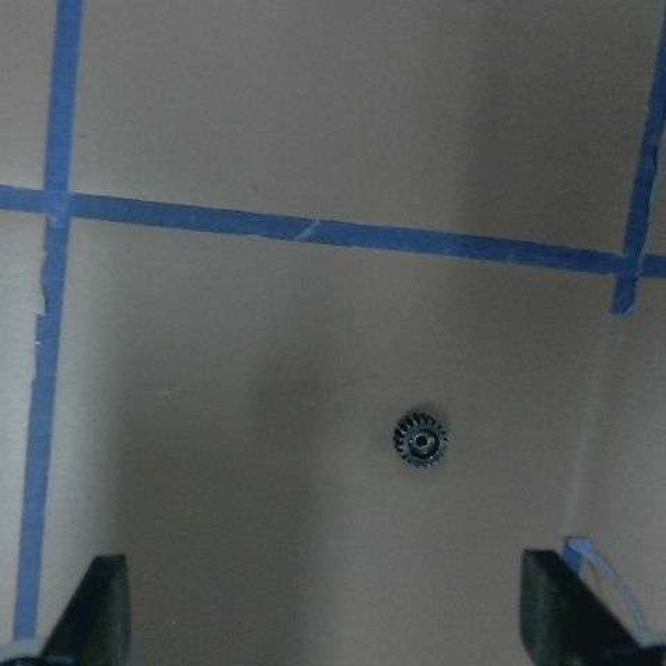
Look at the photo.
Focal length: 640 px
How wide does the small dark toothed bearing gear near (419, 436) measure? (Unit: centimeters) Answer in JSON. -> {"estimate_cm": 2.4}
